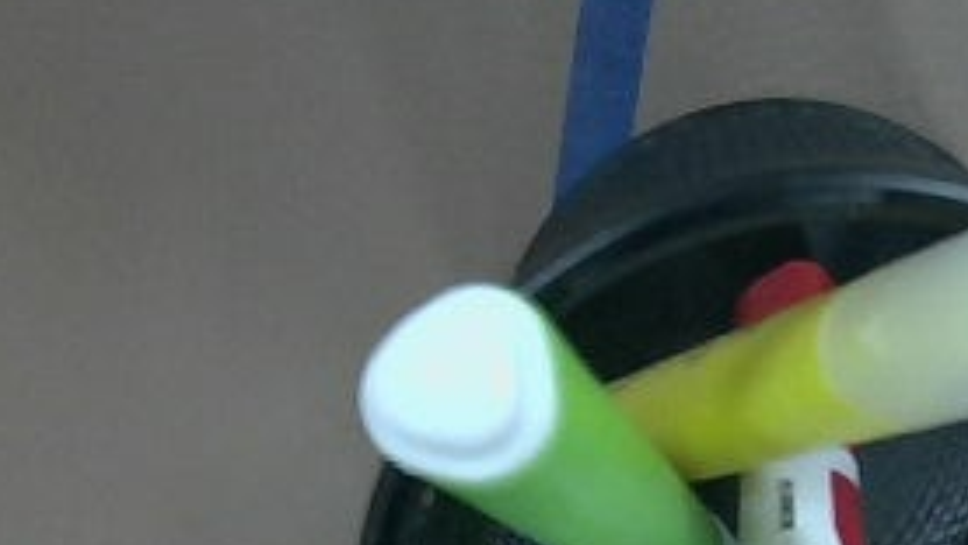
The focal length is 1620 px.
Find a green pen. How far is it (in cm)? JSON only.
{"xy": [477, 400], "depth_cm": 11.0}
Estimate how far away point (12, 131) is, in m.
0.230
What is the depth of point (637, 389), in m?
0.156
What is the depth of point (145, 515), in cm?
24.8
